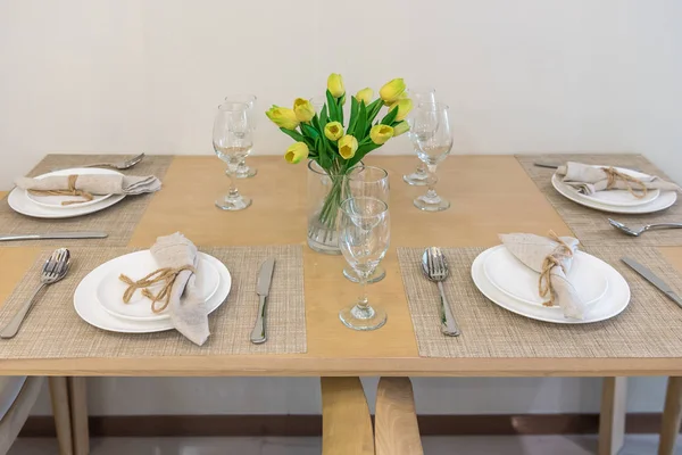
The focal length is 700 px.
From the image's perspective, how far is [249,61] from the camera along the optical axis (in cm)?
163

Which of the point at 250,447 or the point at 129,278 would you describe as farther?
the point at 250,447

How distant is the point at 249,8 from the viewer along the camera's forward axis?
1583 millimetres

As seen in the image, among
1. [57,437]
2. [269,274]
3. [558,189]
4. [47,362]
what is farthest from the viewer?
[57,437]

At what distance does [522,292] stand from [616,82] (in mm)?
818

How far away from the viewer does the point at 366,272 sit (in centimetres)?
109

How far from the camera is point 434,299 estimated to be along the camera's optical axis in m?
1.13

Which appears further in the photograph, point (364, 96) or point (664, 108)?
point (664, 108)

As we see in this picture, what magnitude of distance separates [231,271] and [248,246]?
10 cm

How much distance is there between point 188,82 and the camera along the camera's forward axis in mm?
1650

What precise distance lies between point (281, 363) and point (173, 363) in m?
0.15

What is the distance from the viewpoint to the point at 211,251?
1.27 meters

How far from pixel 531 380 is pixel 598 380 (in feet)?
0.63

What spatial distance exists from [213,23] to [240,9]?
71 millimetres

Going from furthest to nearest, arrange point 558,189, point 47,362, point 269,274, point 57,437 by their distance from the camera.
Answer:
point 57,437
point 558,189
point 269,274
point 47,362

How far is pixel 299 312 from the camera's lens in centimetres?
110

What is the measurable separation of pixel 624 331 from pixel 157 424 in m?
1.39

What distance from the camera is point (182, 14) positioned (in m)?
1.58

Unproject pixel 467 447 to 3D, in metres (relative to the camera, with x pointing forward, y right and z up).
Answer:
(1.97, 0.36, -0.62)

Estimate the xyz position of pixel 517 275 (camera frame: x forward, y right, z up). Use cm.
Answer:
(116, 29, -8)

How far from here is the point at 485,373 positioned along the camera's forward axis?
99 cm

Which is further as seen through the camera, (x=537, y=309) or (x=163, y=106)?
(x=163, y=106)

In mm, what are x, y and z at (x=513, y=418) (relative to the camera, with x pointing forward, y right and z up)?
(2002, 493, -545)
